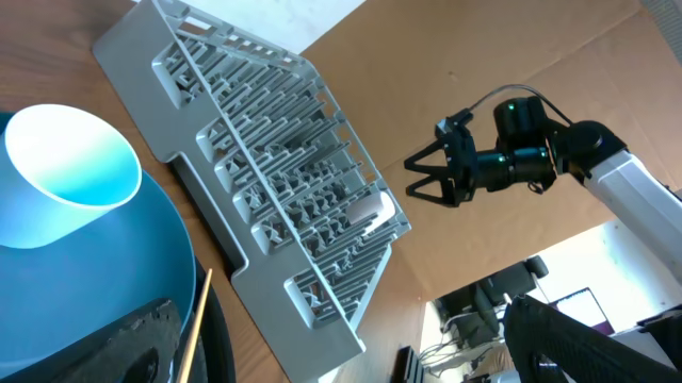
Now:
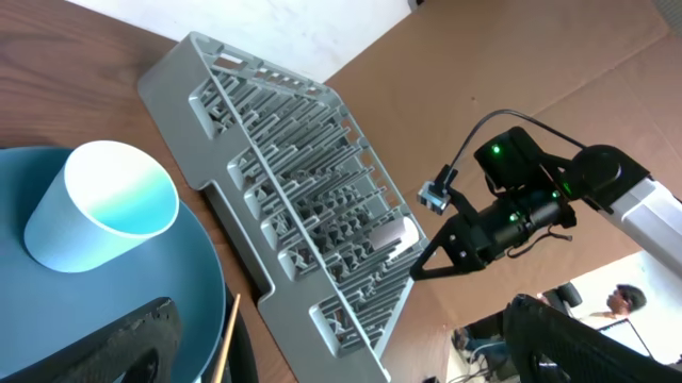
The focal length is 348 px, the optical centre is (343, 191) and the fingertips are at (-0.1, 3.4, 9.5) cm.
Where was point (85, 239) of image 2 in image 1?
[38, 213]
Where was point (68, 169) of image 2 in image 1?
[9, 134]
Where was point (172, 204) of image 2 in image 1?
[133, 174]
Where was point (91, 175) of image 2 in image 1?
[38, 140]
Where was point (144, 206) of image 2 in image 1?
[102, 176]
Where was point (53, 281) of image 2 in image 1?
[8, 259]
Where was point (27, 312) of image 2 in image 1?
out of view
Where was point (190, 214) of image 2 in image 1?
[155, 186]
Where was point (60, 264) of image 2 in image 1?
[11, 240]
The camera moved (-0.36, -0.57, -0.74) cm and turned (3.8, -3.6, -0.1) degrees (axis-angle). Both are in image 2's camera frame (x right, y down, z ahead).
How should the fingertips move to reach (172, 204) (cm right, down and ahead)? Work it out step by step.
Match in image 1: (133, 174)
Lens distortion: small
With the camera's turn undone = (133, 174) rotated by (-3.8, 3.6, 0.1) degrees = (162, 197)
Disparity in x = 162 - 172 = -10 px
Pixels from centre = 162 - 343 = -181 px
Depth = (focal length · move right - pixels from centre · move ahead) / disparity = (348 · (-0.36) - (-181) · (-0.74)) / (-10) = (-125.28 - 133.94) / (-10) = -259.22 / (-10) = 25.9 cm
Right of the camera ≈ -12.9 cm
Down from the camera ≈ 1.0 cm
Offset = (right, down, depth) - fingertips = (-12.9, 1.0, 25.9) - (-0.1, 3.4, 9.5) = (-12.8, -2.4, 16.4) cm
Between the fingers? no
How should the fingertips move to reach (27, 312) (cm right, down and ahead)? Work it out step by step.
Match in image 1: out of view, so can't triangulate
Depth by eye ≈ 22.7 cm
Right of the camera ≈ -21.0 cm
Down from the camera ≈ 8.0 cm
Offset = (right, down, depth) - fingertips = (-21.0, 8.0, 22.7) - (-0.1, 3.4, 9.5) = (-20.9, 4.6, 13.2) cm
Between the fingers? no
